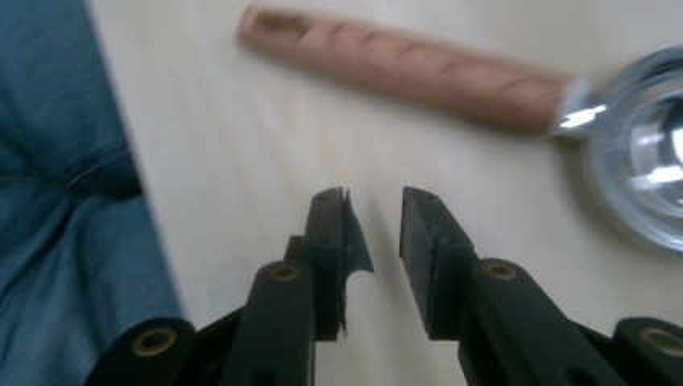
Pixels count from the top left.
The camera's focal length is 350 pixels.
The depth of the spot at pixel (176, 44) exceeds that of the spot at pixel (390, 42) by 2.0 cm.
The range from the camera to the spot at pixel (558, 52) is 13.7 cm.
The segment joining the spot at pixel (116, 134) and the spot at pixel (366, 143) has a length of 18.3 cm.
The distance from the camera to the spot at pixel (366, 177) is 13.7 cm.
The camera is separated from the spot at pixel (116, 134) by 22.9 cm.
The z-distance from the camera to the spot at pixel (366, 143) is 13.9 cm.
